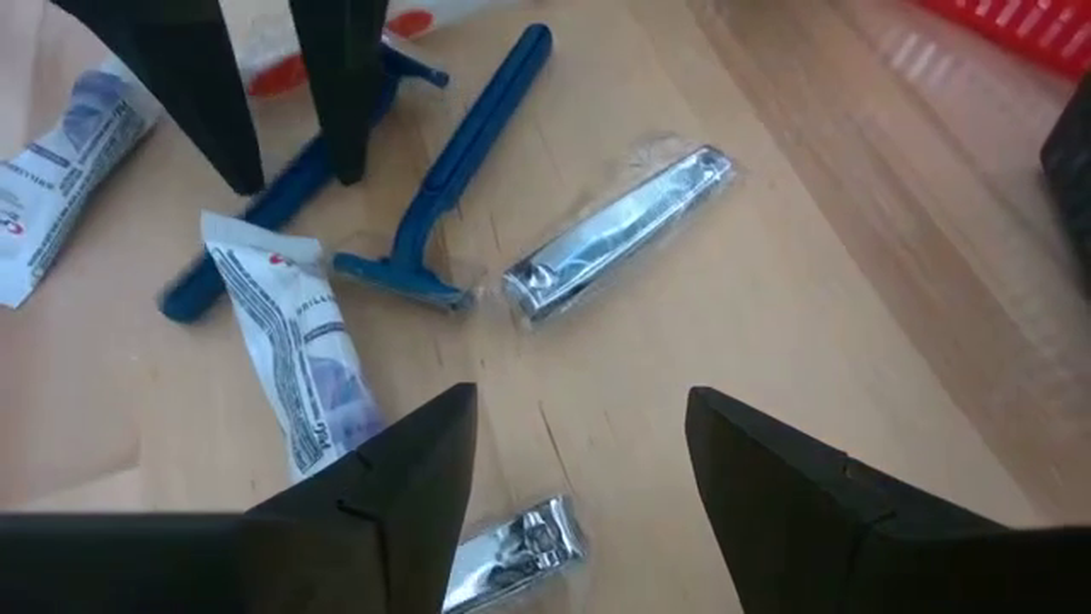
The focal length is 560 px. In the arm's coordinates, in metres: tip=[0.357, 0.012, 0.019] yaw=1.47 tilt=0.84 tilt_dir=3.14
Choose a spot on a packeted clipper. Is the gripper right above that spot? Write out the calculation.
Packeted clipper: pixel (510, 555)
Going straight down, the gripper lands at: (596, 443)
Offset right in the picture ~ -0.019 m
Offset up in the picture ~ -0.026 m
Picture right, in the arm's axes = (cos(yaw), sin(yaw)) = (cos(1.47), sin(1.47)) = (0.101, 0.995)
Picture up, in the arm's axes = (-sin(yaw), cos(yaw)) = (-0.995, 0.101)
Move = offset right * picture right + offset up * picture up = -0.019 * (0.101, 0.995) + (-0.026) * (-0.995, 0.101) = (0.024, -0.022) m
Goal = tip + move = (0.357, 0.012) + (0.024, -0.022) = (0.381, -0.010) m
Length of the move = sqrt(0.024**2 + (-0.022)**2) = 0.033 m
Lined up (within 0.02 m)? 0.033 >= 0.02, so no
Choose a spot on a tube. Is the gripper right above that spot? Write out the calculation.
Tube: pixel (292, 348)
Going straight down, the gripper lands at: (596, 443)
Offset right in the picture ~ -0.072 m
Offset up in the picture ~ 0.019 m
Picture right, in the arm's axes = (cos(yaw), sin(yaw)) = (cos(1.47), sin(1.47)) = (0.101, 0.995)
Picture up, in the arm's axes = (-sin(yaw), cos(yaw)) = (-0.995, 0.101)
Move = offset right * picture right + offset up * picture up = -0.072 * (0.101, 0.995) + 0.019 * (-0.995, 0.101) = (-0.026, -0.070) m
Goal = tip + move = (0.357, 0.012) + (-0.026, -0.070) = (0.331, -0.058) m
Length of the move = sqrt((-0.026)**2 + (-0.070)**2) = 0.075 m
Lined up (within 0.02 m)? 0.075 >= 0.02, so no
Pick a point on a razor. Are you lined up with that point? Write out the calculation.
Razor: pixel (442, 171)
Going straight down, the gripper lands at: (596, 443)
Offset right in the picture ~ -0.042 m
Offset up in the picture ~ 0.074 m
Picture right, in the arm's axes = (cos(yaw), sin(yaw)) = (cos(1.47), sin(1.47)) = (0.101, 0.995)
Picture up, in the arm's axes = (-sin(yaw), cos(yaw)) = (-0.995, 0.101)
Move = offset right * picture right + offset up * picture up = -0.042 * (0.101, 0.995) + 0.074 * (-0.995, 0.101) = (-0.078, -0.034) m
Goal = tip + move = (0.357, 0.012) + (-0.078, -0.034) = (0.279, -0.022) m
Length of the move = sqrt((-0.078)**2 + (-0.034)**2) = 0.085 m
Lined up (within 0.02 m)? 0.085 >= 0.02, so no
